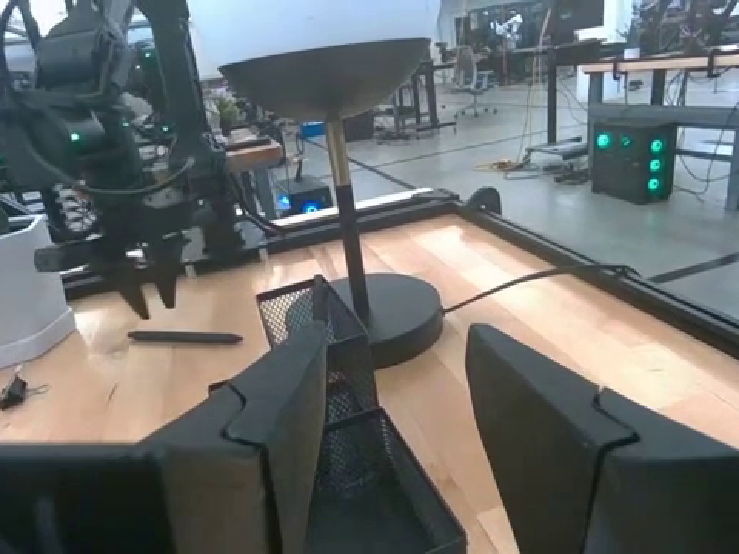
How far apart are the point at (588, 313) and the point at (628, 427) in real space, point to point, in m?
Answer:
0.458 m
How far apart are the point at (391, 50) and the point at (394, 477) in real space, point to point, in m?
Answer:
0.291 m
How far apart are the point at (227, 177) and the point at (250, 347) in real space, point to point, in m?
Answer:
0.282 m
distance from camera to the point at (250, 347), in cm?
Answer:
52.2 cm
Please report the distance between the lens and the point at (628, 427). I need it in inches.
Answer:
2.5 in
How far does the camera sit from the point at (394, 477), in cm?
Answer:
31.0 cm
